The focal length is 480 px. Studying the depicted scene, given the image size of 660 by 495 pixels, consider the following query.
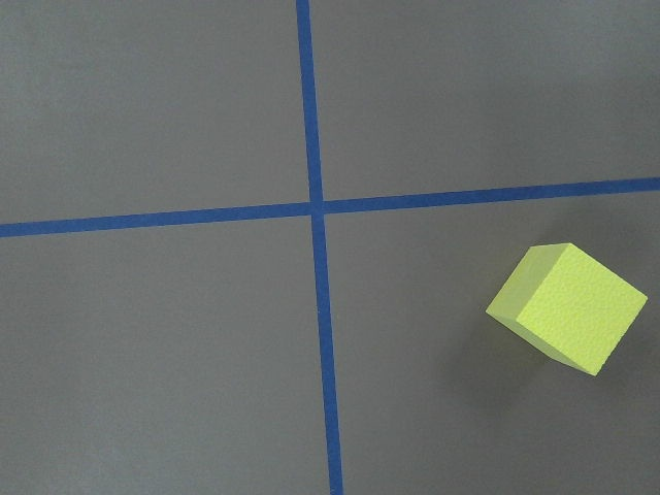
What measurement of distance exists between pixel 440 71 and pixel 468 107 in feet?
0.11

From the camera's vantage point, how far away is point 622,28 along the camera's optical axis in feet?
1.19

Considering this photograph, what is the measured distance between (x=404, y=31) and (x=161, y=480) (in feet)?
1.29

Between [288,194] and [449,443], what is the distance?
22.6 centimetres

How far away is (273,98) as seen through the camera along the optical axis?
0.37 metres

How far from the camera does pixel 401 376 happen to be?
1.196ft

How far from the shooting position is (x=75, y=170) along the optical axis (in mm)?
371

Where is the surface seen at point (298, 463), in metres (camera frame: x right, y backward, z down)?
(-0.024, -0.366, 0.164)

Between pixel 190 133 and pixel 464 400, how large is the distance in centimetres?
29.3

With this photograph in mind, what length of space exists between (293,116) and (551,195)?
20.6cm

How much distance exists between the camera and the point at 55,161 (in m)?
0.37

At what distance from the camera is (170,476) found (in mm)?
368

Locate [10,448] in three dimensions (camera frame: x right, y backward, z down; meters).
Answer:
(-0.249, -0.371, 0.155)

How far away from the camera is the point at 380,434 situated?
0.36 m

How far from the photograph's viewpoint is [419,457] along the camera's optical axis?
1.194 ft

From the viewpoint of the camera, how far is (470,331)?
36.4cm

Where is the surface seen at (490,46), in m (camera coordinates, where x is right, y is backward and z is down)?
(0.122, -0.365, -0.155)

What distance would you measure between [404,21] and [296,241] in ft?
0.62
